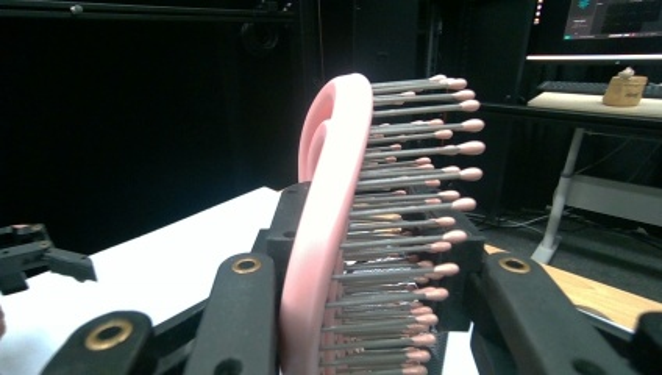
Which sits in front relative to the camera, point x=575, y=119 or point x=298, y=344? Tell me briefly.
It's point x=298, y=344.
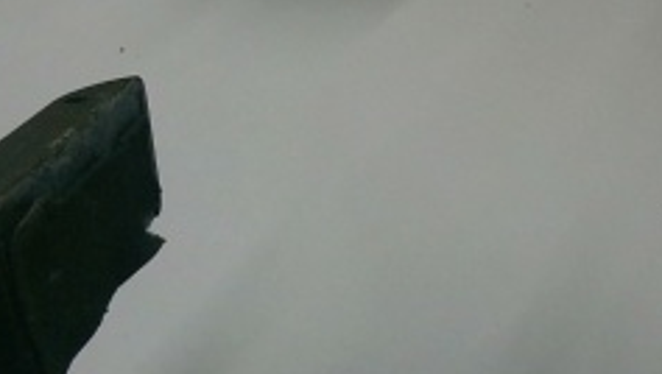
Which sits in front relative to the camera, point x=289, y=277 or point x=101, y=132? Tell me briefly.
It's point x=101, y=132.
